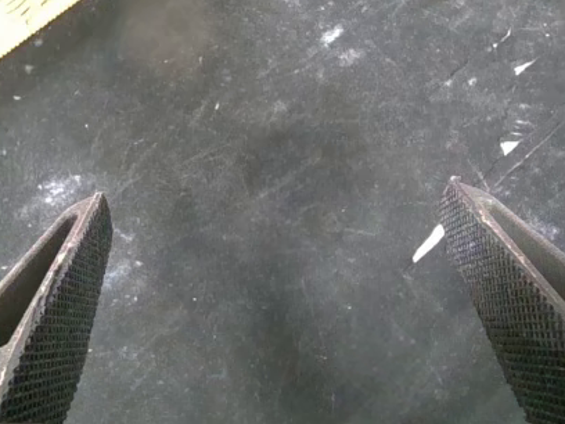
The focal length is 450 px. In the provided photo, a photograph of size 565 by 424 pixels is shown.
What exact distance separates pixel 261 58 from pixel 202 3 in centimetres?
4.6

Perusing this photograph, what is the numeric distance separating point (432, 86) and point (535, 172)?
7.0cm

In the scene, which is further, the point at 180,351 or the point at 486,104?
the point at 486,104

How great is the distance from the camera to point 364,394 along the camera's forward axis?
22.0 cm

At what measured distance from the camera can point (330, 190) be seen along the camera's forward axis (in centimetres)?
23.5

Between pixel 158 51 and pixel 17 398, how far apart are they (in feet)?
0.695

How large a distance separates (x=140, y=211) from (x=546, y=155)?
21.6 cm

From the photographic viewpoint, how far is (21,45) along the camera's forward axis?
23.4cm

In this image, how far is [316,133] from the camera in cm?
23.9

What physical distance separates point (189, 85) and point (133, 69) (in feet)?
0.104

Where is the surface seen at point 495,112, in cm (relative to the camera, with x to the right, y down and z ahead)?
(11.3, -5.3, 25.2)

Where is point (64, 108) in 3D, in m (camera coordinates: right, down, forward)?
(-0.118, -0.056, 0.231)

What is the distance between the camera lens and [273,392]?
0.704ft

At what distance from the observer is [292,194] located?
0.232 m

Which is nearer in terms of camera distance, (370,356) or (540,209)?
(370,356)

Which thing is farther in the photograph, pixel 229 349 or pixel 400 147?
pixel 400 147

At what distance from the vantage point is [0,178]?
22.2cm

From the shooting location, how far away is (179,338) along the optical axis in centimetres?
21.7

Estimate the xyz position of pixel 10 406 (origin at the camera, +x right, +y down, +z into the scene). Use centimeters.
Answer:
(-4.1, 2.9, 6.3)

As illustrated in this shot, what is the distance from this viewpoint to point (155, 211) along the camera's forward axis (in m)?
0.227
